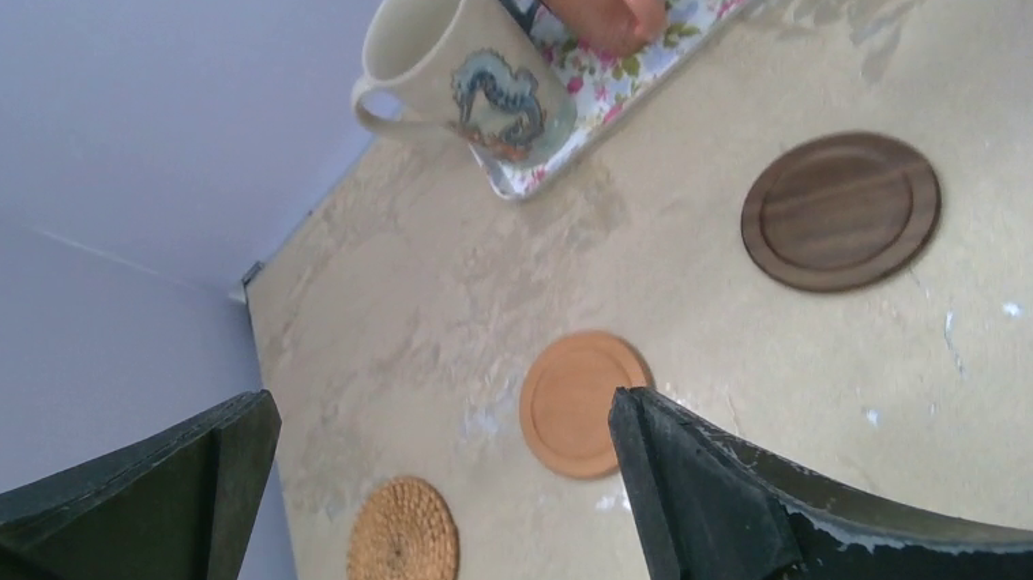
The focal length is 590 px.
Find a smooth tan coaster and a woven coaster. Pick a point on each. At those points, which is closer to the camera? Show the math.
Smooth tan coaster: pixel (586, 364), depth: about 36.4 cm
Woven coaster: pixel (402, 543), depth: about 41.2 cm
Depths: 36.4 < 41.2
Answer: smooth tan coaster
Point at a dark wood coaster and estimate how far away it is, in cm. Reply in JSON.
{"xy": [844, 200], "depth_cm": 29.9}
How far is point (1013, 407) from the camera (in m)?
0.239
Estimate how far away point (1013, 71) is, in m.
0.276
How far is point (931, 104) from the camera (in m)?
0.293
